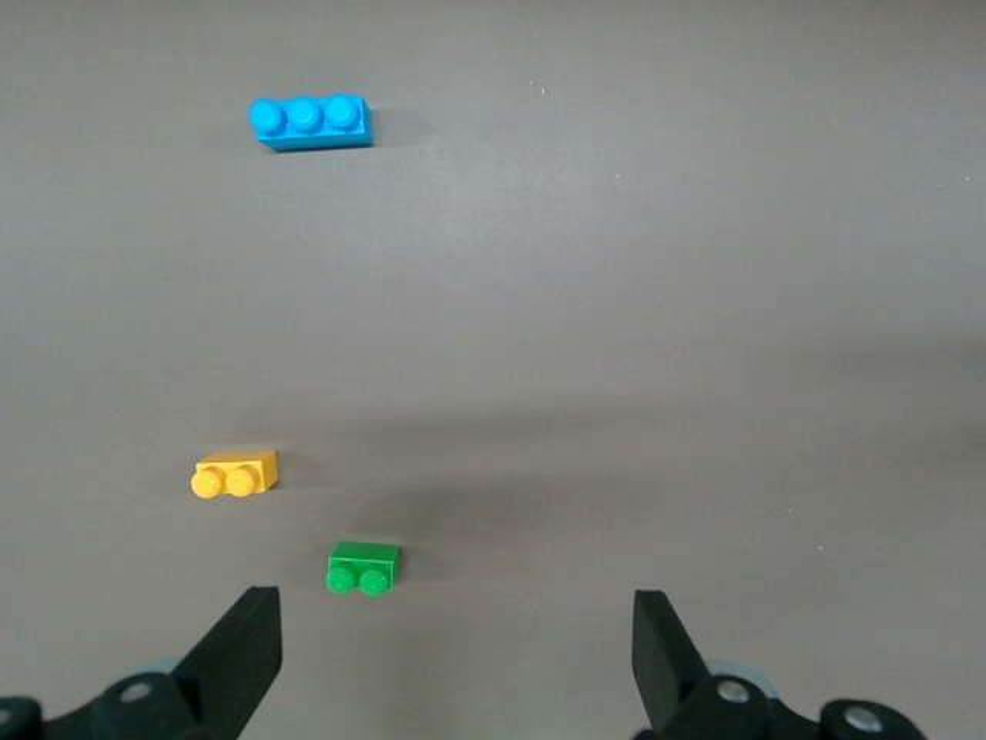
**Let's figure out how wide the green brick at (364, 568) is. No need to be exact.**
7 centimetres

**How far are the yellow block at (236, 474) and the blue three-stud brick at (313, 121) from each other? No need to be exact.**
32 centimetres

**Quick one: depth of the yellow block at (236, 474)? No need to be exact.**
55 centimetres

